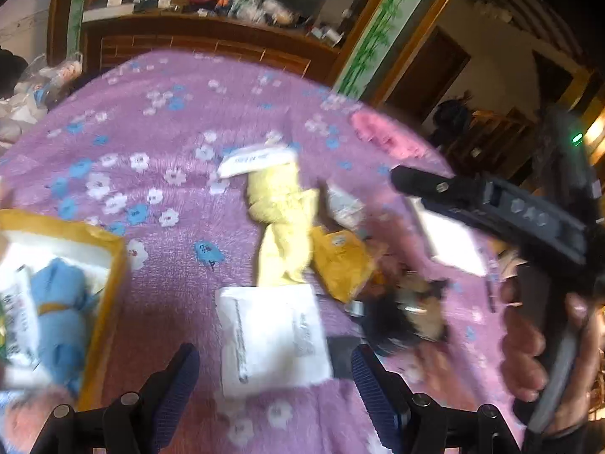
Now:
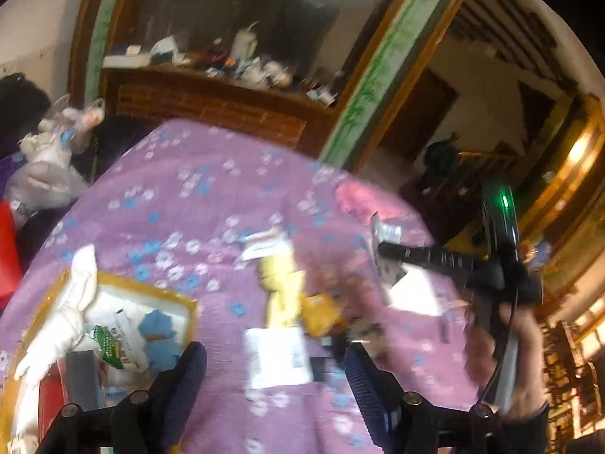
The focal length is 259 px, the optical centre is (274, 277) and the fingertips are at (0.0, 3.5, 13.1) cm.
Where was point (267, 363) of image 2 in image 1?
[256, 350]
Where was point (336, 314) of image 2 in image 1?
[369, 264]
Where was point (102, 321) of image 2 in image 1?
out of view
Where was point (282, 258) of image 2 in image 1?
[282, 171]
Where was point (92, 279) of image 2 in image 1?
out of view
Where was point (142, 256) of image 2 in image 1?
[67, 183]
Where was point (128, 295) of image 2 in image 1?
[40, 242]
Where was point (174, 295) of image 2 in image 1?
[89, 233]
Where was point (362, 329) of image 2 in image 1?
[417, 288]
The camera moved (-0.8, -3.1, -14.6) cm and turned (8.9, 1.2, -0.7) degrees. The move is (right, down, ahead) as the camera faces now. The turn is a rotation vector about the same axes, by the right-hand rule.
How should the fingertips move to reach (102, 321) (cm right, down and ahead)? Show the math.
Same point in image 1: out of view, so can't triangulate
Depth ≈ 25.3 cm
Right of the camera ≈ -20.4 cm
Down from the camera ≈ 5.1 cm
From the fingertips = (right, down, depth) − fingertips = (-20.4, 5.1, 25.3) − (0.0, 3.5, 13.1) = (-20.4, 1.6, 12.2) cm
Is that point where the fingertips would close? no
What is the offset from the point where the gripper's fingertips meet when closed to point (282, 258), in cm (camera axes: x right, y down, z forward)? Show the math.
Same point in image 1: (282, 171)
Lens distortion: too large to triangulate
Depth ≈ 37.5 cm
Right of the camera = (x − centre x) × depth / focal length = (282 − 274) × 37.5 / 259 = 1.2 cm
Down from the camera = (y − centre y) × depth / focal length = (258 − 277) × 37.5 / 259 = -2.8 cm
From the fingertips = (right, down, depth) − fingertips = (1.2, -2.8, 37.5) − (0.0, 3.5, 13.1) = (1.2, -6.3, 24.4) cm
Is that point where the fingertips would close? no
